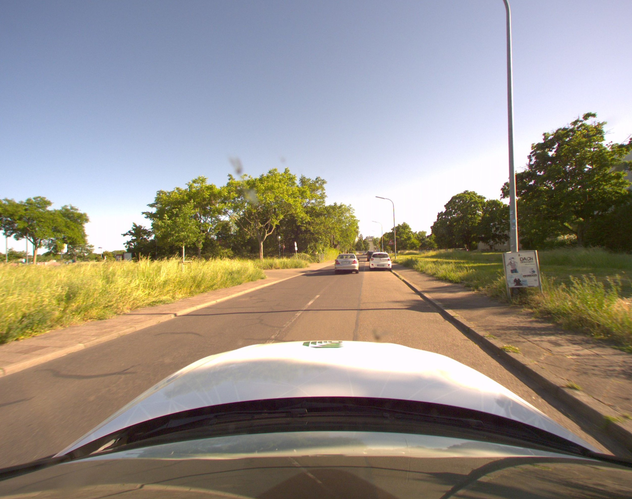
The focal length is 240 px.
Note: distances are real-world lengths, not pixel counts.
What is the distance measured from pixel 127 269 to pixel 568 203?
3064 cm

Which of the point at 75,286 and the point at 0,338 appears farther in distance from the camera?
the point at 75,286

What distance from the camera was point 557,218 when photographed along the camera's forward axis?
2197 cm

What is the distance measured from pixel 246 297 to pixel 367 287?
4.94 m

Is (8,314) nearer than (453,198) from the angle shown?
Yes

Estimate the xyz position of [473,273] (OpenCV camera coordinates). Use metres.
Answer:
(6.99, 1.06, 10.71)

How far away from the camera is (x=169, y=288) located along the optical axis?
909 centimetres

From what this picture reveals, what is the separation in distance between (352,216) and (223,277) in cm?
4884

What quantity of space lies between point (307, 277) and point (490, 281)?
1032cm

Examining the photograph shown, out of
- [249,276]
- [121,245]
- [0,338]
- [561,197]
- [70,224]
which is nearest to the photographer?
[0,338]

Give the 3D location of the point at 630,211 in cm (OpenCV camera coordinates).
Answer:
(3512, -419, 2672)

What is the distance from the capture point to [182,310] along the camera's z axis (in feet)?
23.9

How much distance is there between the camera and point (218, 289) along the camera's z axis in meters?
11.2

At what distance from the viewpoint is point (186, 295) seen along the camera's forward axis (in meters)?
9.64

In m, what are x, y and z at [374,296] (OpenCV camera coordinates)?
(2.00, 1.58, 8.30)

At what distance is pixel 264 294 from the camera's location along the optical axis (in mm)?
9871

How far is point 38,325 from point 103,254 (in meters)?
98.6

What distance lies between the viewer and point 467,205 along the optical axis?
2360 inches

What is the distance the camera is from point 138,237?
36838 millimetres

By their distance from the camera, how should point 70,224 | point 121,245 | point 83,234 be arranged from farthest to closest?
point 121,245 → point 83,234 → point 70,224

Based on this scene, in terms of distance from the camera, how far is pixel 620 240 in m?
26.0

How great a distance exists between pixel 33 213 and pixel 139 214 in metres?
10.3

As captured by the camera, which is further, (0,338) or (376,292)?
(376,292)
